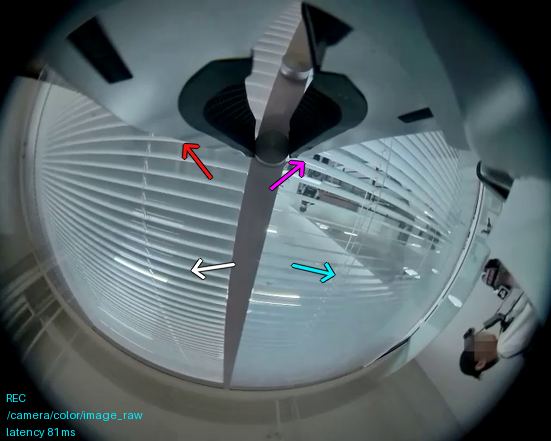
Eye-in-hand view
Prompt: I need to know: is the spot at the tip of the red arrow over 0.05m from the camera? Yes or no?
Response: yes

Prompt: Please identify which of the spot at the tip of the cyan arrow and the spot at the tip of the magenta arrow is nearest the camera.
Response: spot at the tip of the magenta arrow

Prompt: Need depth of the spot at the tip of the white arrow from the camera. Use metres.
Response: 0.155

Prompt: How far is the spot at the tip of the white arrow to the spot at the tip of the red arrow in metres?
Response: 0.157

